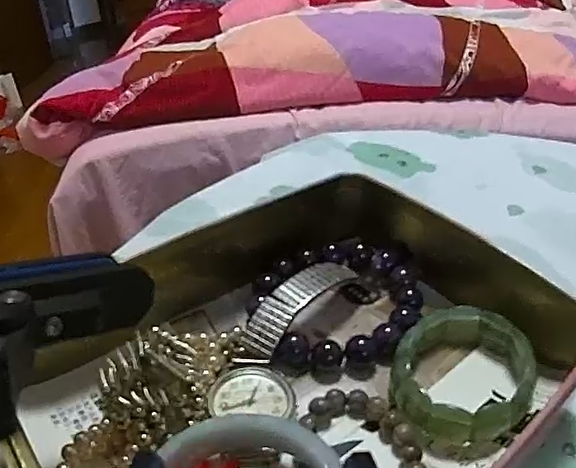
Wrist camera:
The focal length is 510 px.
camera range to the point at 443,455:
0.16 m
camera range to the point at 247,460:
0.16 m
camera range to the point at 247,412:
0.18 m
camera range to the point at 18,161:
2.02 m
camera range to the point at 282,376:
0.19 m
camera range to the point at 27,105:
2.83 m
